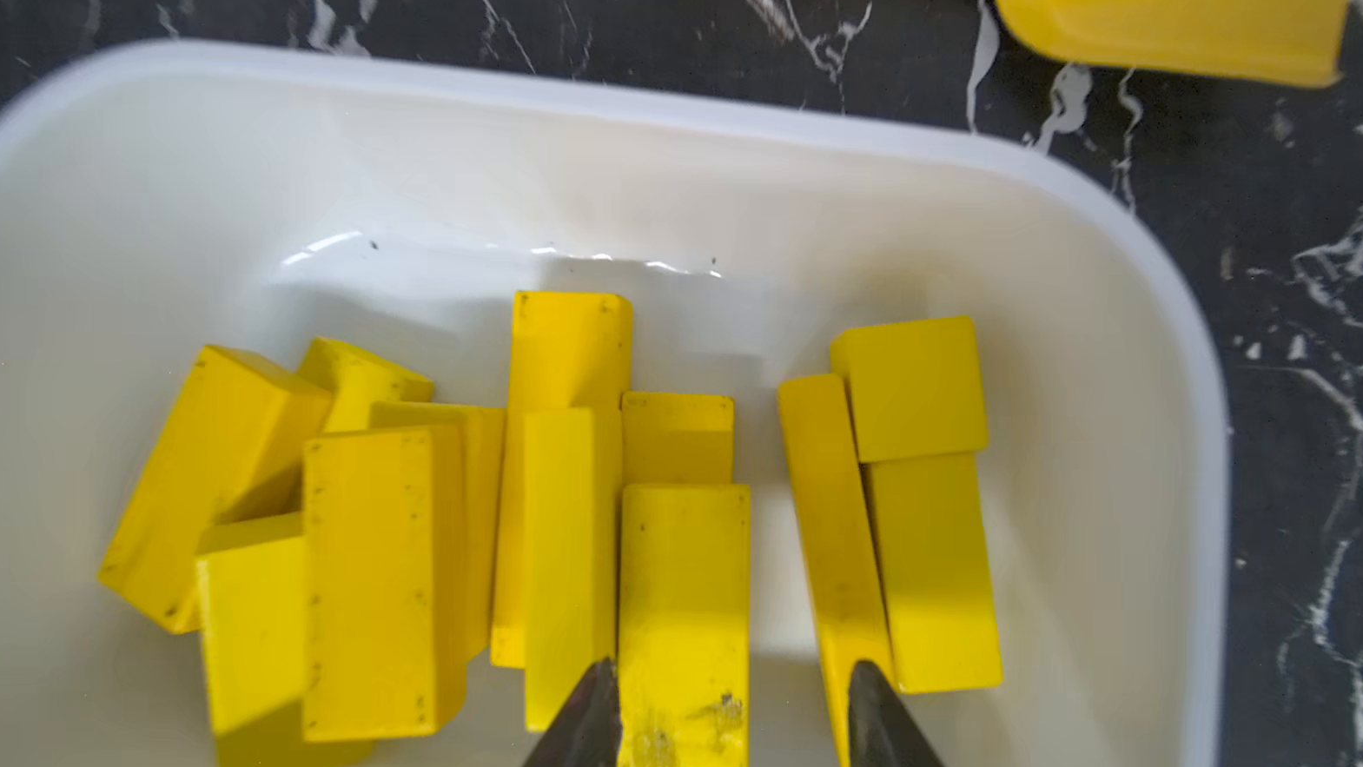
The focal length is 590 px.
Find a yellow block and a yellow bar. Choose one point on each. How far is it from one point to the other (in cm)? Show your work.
Yellow block: pixel (248, 412), depth ≈ 14.1 cm
Yellow bar: pixel (381, 480), depth ≈ 12.3 cm
Gap in the image plane ≈ 4.5 cm
Depth gap = 14.1 - 12.3 = 1.8 cm
Straight-line distance = sqrt(gap in the image plane^2 + depth gap^2) = sqrt(4.5^2 + 1.8^2) = 4.8 cm
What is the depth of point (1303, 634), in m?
0.16
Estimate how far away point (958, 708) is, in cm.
15.3
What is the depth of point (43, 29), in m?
0.18
